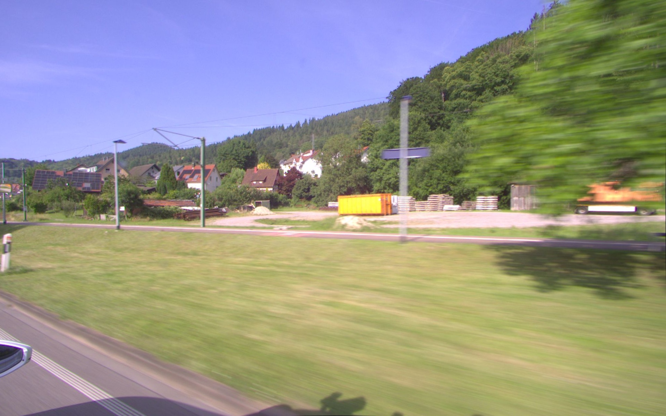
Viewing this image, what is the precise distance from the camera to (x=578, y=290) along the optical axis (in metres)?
7.06

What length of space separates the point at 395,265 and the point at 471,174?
333cm

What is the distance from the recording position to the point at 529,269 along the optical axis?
856 centimetres

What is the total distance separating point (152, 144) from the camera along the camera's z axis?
23.9 m

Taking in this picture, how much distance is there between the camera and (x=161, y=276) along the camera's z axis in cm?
783

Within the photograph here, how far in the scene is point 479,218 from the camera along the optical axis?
33270mm

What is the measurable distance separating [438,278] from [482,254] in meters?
2.05

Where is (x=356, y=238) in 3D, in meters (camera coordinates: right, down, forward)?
(0.81, 0.84, 12.25)

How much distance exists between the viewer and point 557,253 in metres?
8.93

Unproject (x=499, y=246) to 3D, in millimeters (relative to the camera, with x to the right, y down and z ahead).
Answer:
(4845, 895, 9930)

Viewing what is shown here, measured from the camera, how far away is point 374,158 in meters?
74.5

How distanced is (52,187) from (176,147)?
228ft

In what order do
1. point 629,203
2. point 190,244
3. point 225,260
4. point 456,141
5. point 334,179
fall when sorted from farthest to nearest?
1. point 334,179
2. point 456,141
3. point 190,244
4. point 225,260
5. point 629,203

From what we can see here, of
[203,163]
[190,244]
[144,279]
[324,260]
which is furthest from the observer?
[203,163]

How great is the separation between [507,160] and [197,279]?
6.52 m

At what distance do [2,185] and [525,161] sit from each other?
33.5 meters

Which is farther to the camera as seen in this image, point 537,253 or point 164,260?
point 164,260

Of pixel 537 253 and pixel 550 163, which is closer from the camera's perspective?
pixel 550 163

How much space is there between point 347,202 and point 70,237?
101 ft

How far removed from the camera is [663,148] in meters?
4.08

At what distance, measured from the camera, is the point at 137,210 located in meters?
47.9

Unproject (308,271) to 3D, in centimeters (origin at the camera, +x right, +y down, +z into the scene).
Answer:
(-65, 145, 899)

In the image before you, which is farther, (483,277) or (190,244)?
(190,244)
